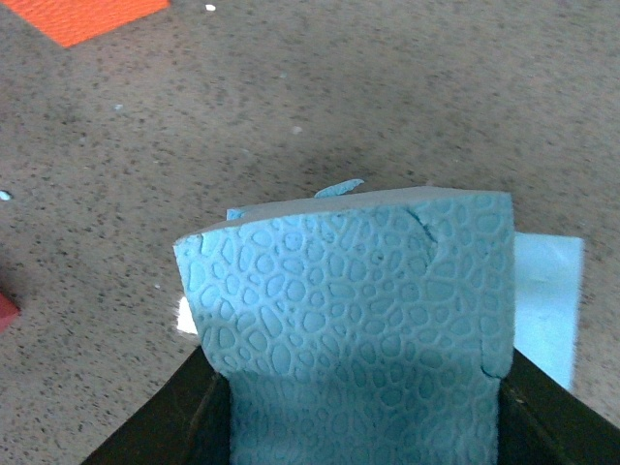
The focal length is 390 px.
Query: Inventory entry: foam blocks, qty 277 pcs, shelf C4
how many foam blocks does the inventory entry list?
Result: The entry lists 277 pcs.
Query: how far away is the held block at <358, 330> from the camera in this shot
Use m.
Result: 0.069 metres from the camera.
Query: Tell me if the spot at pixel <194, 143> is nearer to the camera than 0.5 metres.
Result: yes
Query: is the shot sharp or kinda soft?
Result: It's a bit soft and grainy, but the main shapes are still clear.
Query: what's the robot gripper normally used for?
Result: grabbing and holding things
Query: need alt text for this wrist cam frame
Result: A dark gripper holds a worn, dimpled blue block above a speckled grey surface.
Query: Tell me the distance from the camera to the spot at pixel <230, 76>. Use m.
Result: Somewhere near 0.198 metres.
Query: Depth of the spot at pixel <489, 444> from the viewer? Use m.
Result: 0.071 metres from the camera.
